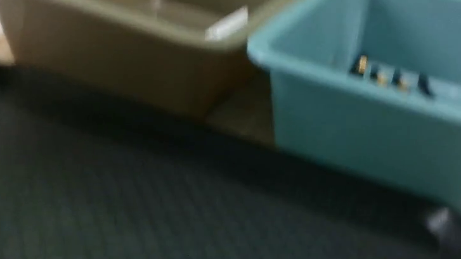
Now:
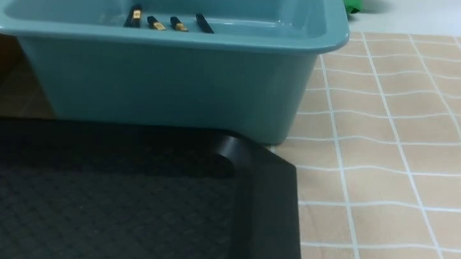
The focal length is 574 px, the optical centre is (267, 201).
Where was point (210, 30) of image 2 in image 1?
[431, 92]
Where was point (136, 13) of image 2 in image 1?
[362, 59]
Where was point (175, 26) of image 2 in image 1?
[397, 81]
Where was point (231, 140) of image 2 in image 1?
[444, 213]
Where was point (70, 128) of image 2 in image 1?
[288, 158]
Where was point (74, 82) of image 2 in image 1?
[307, 117]
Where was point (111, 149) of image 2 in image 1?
[320, 188]
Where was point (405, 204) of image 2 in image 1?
out of view
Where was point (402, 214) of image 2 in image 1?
out of view
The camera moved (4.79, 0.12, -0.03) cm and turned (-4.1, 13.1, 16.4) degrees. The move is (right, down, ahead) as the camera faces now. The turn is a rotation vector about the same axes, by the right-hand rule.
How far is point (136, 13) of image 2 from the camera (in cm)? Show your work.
In image 1: (362, 59)
Lens distortion: small
Without the rotation = (362, 59) rotated by (4.1, -13.1, -16.4) degrees = (182, 13)
Parallax in x = 182 - 136 = 46 px
Pixels from centre = 182 - 267 = -85 px
Depth = (focal length * move right - pixels from centre * move ahead) / parallax = (574 * 4.79 - (-85) * (-0.03)) / 46 = (2749.46 - 2.55) / 46 = 2746.91 / 46 = 59.7 cm
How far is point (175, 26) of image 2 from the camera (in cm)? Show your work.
In image 1: (397, 81)
Lens distortion: small
Without the rotation = (397, 81) rotated by (4.1, -13.1, -16.4) degrees = (222, 27)
Parallax in x = 222 - 175 = 47 px
Pixels from centre = 222 - 267 = -45 px
Depth = (focal length * move right - pixels from centre * move ahead) / parallax = (574 * 4.79 - (-45) * (-0.03)) / 47 = (2749.46 - 1.35) / 47 = 2748.11 / 47 = 58.5 cm
